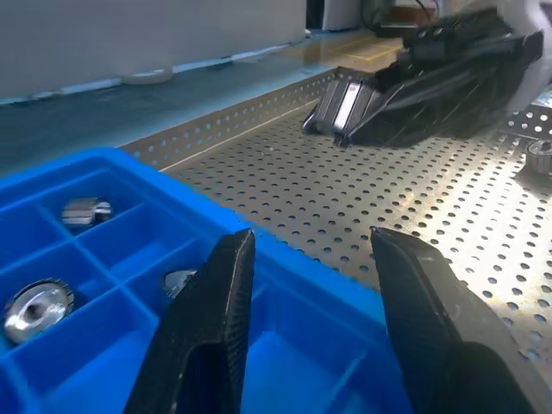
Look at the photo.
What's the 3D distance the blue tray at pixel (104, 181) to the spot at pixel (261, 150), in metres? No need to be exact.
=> around 0.19 m
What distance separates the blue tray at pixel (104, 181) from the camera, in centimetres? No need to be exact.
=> around 25 cm
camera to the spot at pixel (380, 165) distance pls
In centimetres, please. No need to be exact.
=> around 37 cm
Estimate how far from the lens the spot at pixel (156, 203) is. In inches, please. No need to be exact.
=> around 9 in
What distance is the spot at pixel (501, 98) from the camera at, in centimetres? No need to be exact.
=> around 16 cm
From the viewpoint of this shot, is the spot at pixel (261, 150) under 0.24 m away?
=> no
